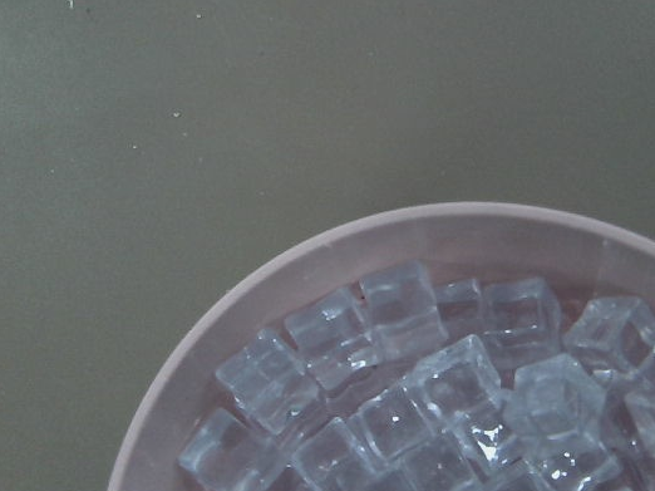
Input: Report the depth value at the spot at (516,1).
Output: 0.250 meters, roughly.
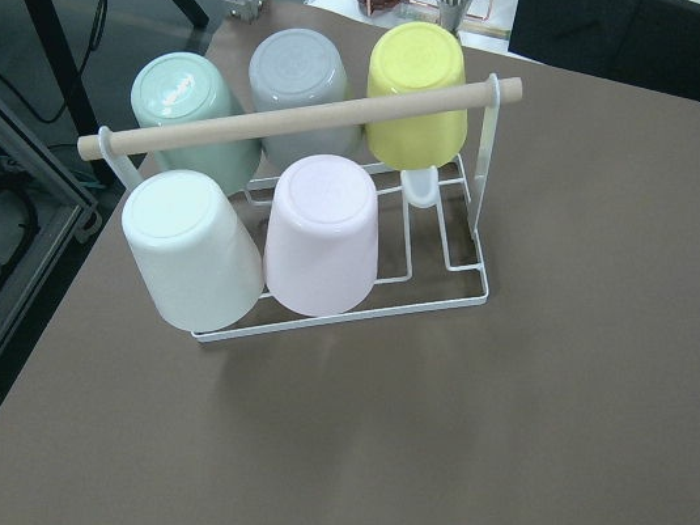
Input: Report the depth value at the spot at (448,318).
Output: 0.484 meters, roughly.
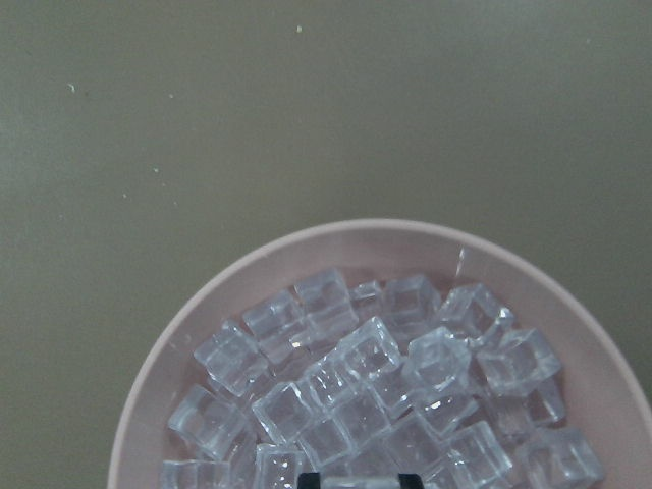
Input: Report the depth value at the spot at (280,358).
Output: 0.217 meters, roughly.
